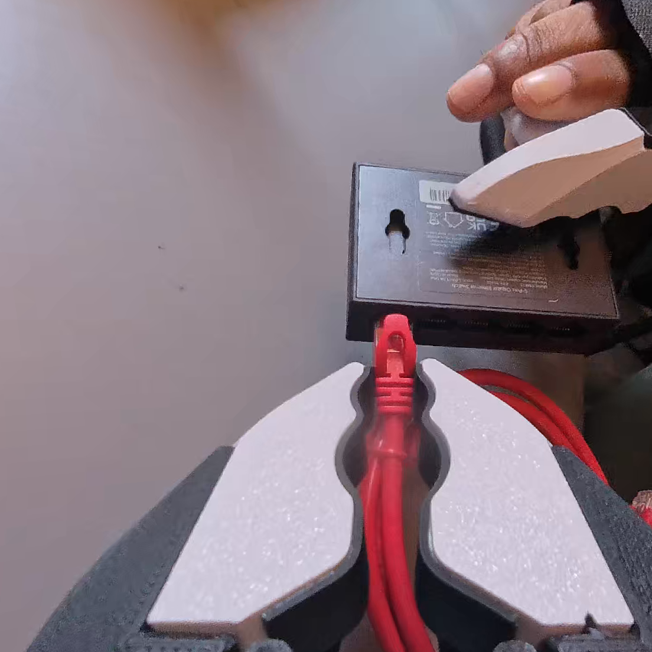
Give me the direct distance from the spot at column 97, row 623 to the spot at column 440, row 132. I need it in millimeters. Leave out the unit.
313
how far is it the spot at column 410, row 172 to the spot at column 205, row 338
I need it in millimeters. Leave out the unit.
87
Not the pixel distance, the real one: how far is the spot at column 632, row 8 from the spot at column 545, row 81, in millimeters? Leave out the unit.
34
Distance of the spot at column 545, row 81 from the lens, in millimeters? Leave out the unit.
145
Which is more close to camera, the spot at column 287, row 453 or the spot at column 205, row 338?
spot at column 287, row 453
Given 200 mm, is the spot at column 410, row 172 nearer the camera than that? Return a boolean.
True
